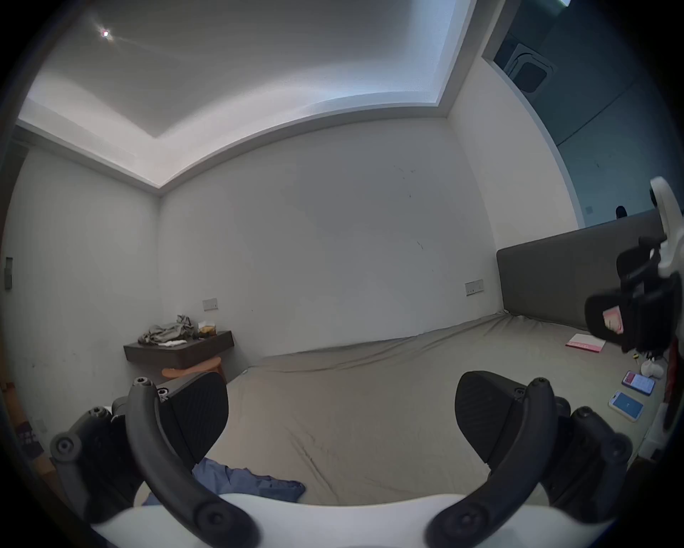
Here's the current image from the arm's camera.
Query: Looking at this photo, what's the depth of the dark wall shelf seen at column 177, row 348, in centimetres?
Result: 94.9 cm
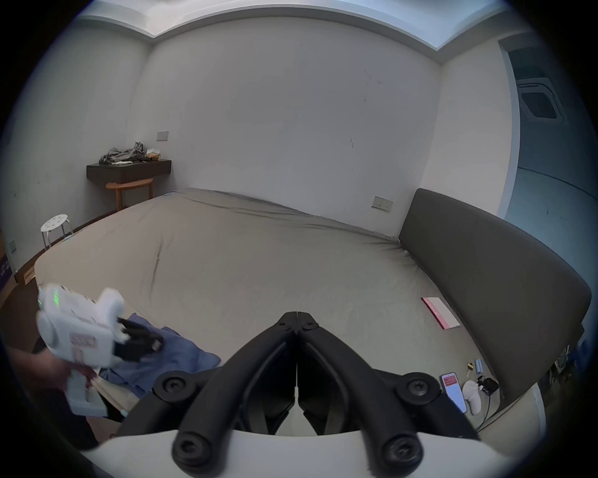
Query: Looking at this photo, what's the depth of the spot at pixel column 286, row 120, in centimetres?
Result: 116.7 cm
